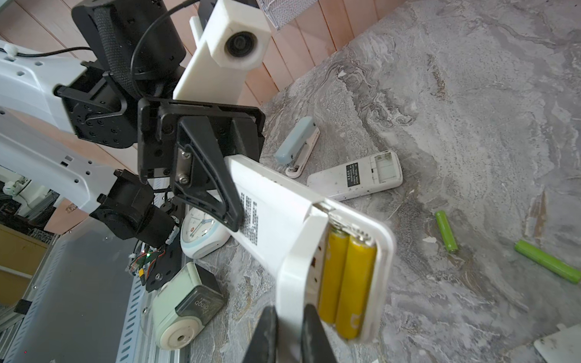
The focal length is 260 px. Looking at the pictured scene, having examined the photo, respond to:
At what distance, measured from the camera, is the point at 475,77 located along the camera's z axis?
37.1 cm

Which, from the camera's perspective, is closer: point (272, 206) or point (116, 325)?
point (272, 206)

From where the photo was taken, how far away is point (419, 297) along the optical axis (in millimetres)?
257

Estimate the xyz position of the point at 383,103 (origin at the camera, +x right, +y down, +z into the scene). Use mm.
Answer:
(158, -126, 436)

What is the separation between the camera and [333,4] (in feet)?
2.04

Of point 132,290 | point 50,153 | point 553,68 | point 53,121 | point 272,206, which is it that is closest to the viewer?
point 272,206

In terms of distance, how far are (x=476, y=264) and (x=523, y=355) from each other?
0.07m

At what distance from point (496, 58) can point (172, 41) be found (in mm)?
434

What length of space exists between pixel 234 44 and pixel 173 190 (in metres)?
0.11

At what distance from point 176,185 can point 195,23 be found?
11.0 centimetres

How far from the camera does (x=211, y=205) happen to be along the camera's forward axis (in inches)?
6.93

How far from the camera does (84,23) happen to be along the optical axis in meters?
0.20

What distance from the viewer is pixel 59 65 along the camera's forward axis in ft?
0.86

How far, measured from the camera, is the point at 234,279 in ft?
1.25

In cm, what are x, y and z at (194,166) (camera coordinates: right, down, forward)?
(-7.1, -1.0, 18.9)

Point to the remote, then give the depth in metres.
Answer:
(284,222), 0.130 metres

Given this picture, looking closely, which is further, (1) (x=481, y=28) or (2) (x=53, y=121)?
(1) (x=481, y=28)

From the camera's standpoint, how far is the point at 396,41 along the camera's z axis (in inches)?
20.43
